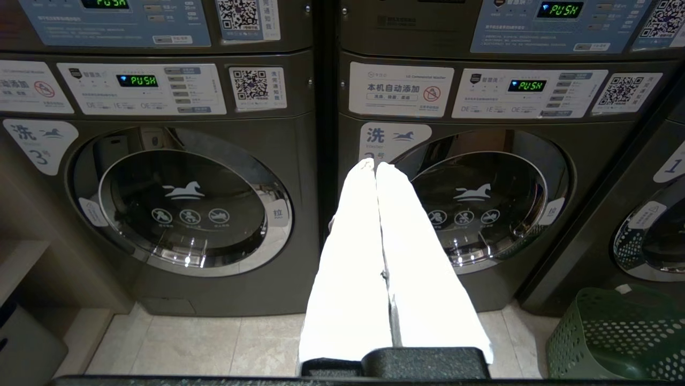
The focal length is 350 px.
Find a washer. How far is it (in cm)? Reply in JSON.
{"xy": [184, 180], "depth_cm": 84.6}
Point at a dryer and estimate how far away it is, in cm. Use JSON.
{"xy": [619, 247], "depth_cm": 101.0}
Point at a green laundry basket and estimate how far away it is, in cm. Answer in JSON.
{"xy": [617, 339], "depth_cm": 117.4}
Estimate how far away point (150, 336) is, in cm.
125.9
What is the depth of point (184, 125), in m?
0.715
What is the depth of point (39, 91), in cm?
65.3
